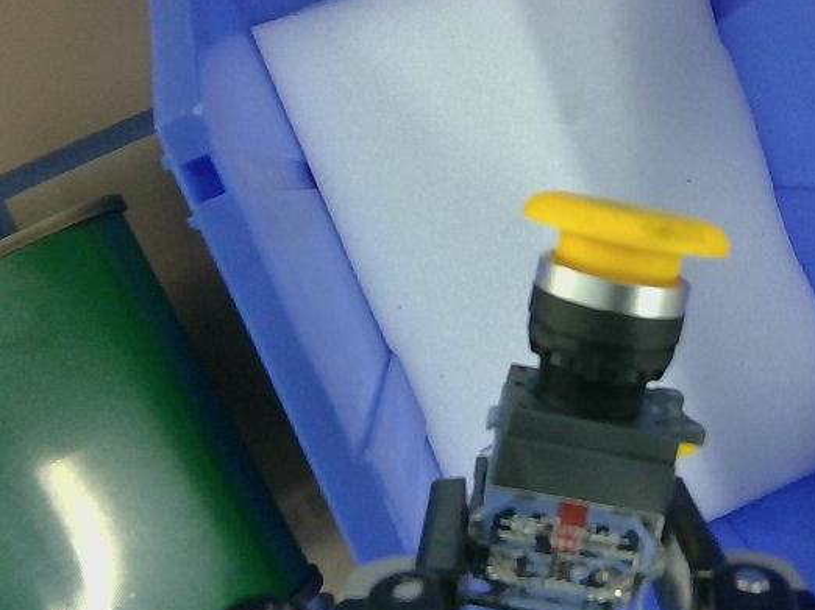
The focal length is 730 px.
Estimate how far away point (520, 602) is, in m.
0.137
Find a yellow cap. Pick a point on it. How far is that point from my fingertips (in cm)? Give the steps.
Where the fingertips would meet: at (556, 520), depth: about 16.0 cm
Yellow cap: at (619, 242), depth: about 13.2 cm
Forward = object depth - fingertip depth = 13.2 - 16.0 = -2.8 cm
Right of the fingertips: about 0.9 cm
Down from the fingertips: about -6.1 cm
Distance = sqrt(forward^2 + right^2 + down^2) = sqrt((-2.8)^2 + 0.9^2 + (-6.1)^2) = 6.8 cm
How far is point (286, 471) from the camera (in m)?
0.316
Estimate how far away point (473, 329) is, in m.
0.294
